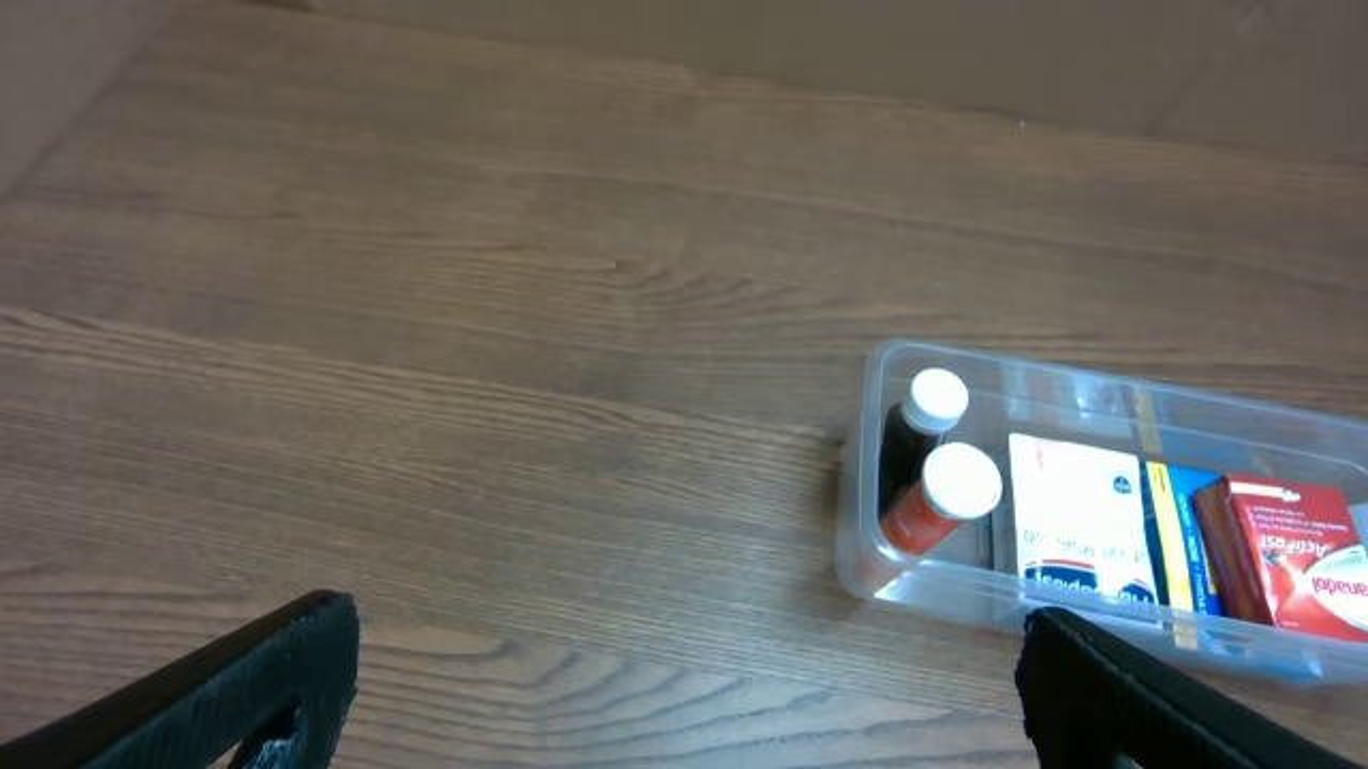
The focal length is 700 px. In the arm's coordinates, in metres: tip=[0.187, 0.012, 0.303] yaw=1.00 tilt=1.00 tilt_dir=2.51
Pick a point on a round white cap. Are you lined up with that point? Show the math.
Round white cap: pixel (962, 479)
Going straight down, the gripper lands at: (633, 755)
Error right in the image ~ 0.137 m
Error up in the image ~ 0.101 m
Image right, in the arm's axes = (cos(yaw), sin(yaw)) = (cos(1.00), sin(1.00)) = (0.540, 0.841)
Image up, in the arm's axes = (-sin(yaw), cos(yaw)) = (-0.841, 0.540)
Move = error right * image right + error up * image up = 0.137 * (0.540, 0.841) + 0.101 * (-0.841, 0.540) = (-0.011, 0.170) m
Target = tip + move = (0.187, 0.012) + (-0.011, 0.170) = (0.176, 0.182) m
Distance to move = sqrt((-0.011)**2 + 0.170**2) = 0.170 m
Lined up (within 0.02 m)? 0.170 >= 0.02, so no
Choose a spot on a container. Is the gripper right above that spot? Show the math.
Container: pixel (1180, 426)
Going straight down, the gripper lands at: (633, 755)
Error right in the image ~ 0.314 m
Error up in the image ~ 0.170 m
Image right, in the arm's axes = (cos(yaw), sin(yaw)) = (cos(1.00), sin(1.00)) = (0.540, 0.841)
Image up, in the arm's axes = (-sin(yaw), cos(yaw)) = (-0.841, 0.540)
Move = error right * image right + error up * image up = 0.314 * (0.540, 0.841) + 0.170 * (-0.841, 0.540) = (0.027, 0.356) m
Target = tip + move = (0.187, 0.012) + (0.027, 0.356) = (0.214, 0.368) m
Distance to move = sqrt(0.027**2 + 0.356**2) = 0.357 m
Lined up (within 0.02 m)? 0.357 >= 0.02, so no
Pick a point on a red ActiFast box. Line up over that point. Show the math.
Red ActiFast box: pixel (1279, 532)
Going straight down, the gripper lands at: (633, 755)
Error right in the image ~ 0.351 m
Error up in the image ~ 0.107 m
Image right, in the arm's axes = (cos(yaw), sin(yaw)) = (cos(1.00), sin(1.00)) = (0.540, 0.841)
Image up, in the arm's axes = (-sin(yaw), cos(yaw)) = (-0.841, 0.540)
Move = error right * image right + error up * image up = 0.351 * (0.540, 0.841) + 0.107 * (-0.841, 0.540) = (0.100, 0.353) m
Target = tip + move = (0.187, 0.012) + (0.100, 0.353) = (0.287, 0.365) m
Distance to move = sqrt(0.100**2 + 0.353**2) = 0.367 m
Lined up to begin with (within 0.02 m)? 0.367 >= 0.02, so no
